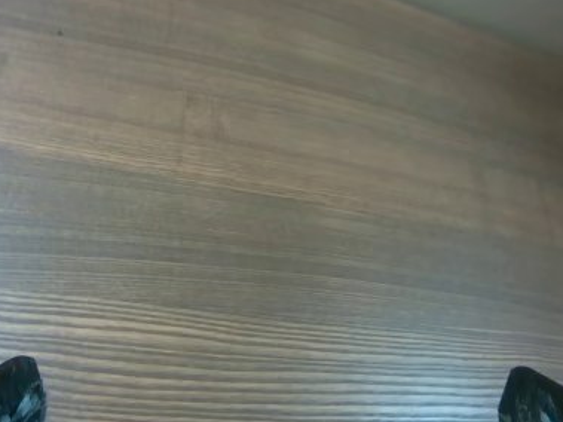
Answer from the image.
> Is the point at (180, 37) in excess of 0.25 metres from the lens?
Yes
